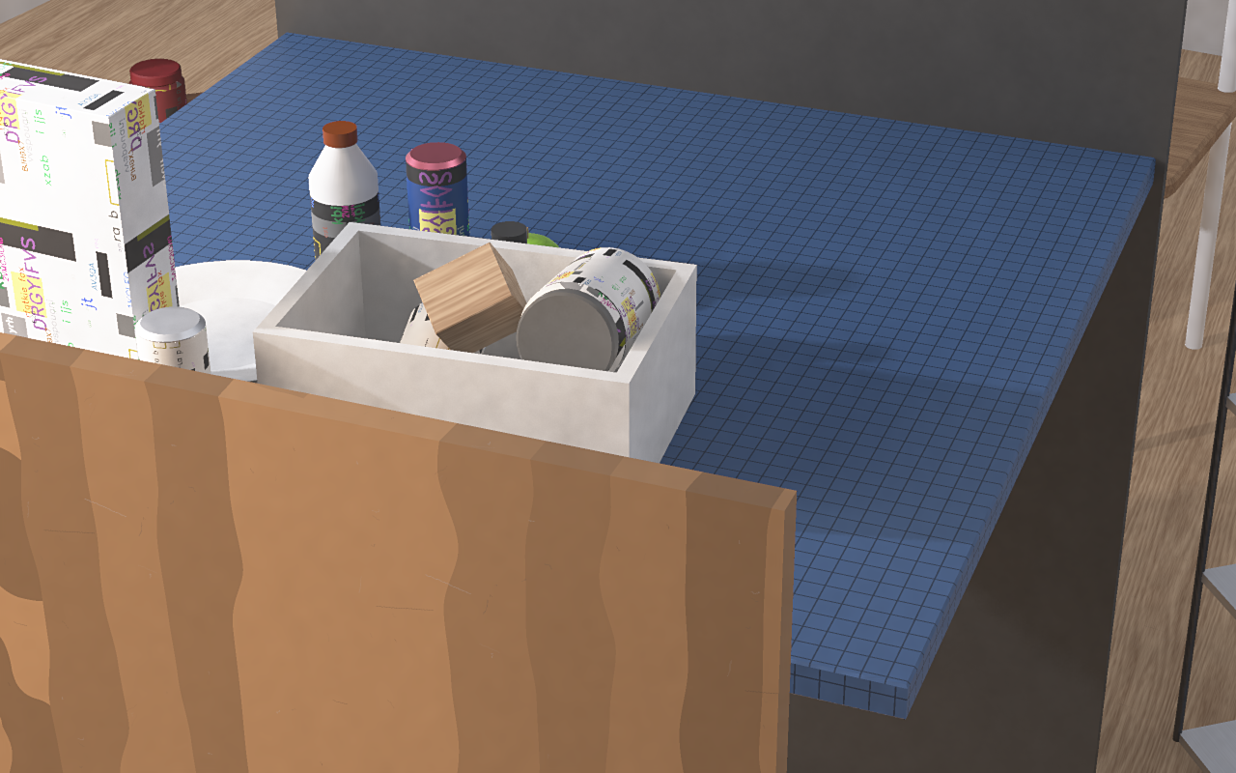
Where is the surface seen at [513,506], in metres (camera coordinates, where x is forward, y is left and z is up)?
(1.231, 0.055, -0.063)

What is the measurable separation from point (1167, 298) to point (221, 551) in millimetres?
3019

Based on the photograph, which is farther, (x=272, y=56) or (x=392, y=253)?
(x=272, y=56)

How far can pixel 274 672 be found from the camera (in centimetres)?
135.4

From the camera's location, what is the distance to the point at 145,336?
1.784 meters

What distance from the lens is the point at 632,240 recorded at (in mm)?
2217

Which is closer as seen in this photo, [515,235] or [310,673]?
[310,673]

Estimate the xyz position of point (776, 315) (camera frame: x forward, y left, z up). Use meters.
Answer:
(2.084, -0.140, 0.063)

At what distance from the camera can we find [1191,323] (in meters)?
3.916

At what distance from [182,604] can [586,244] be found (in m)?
0.918

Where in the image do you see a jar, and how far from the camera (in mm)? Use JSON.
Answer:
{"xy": [589, 311], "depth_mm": 1778}

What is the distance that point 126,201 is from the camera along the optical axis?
1.784 meters

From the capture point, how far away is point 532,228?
2.240 m

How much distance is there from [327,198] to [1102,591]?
3.437 ft

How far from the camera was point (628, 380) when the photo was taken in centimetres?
174.3

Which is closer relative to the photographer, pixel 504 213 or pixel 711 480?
pixel 711 480

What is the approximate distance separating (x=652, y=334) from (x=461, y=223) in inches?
13.37

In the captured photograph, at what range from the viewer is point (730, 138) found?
7.933 ft
